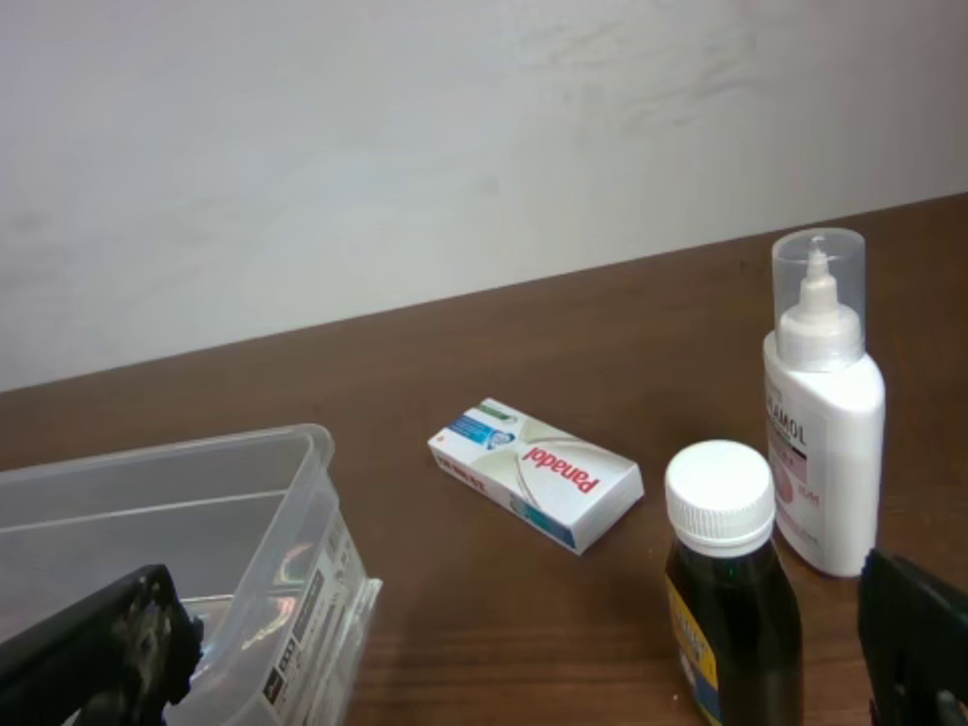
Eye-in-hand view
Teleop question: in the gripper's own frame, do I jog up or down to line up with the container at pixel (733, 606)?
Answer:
Down
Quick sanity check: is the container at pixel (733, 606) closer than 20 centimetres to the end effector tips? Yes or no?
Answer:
Yes
